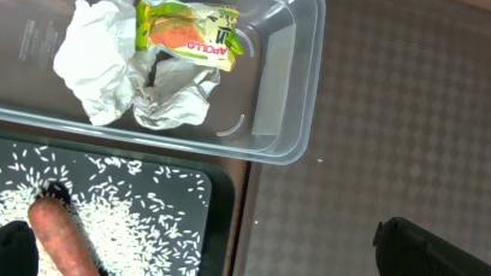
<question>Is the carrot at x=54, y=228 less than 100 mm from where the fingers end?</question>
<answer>no</answer>
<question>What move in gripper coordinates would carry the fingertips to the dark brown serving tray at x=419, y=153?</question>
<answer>218 mm to the right, 148 mm down and 261 mm forward</answer>
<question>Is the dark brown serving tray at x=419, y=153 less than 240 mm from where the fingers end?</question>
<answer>no</answer>
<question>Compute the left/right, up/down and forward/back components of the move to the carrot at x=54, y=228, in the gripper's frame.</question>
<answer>111 mm to the left, 141 mm down and 150 mm forward</answer>
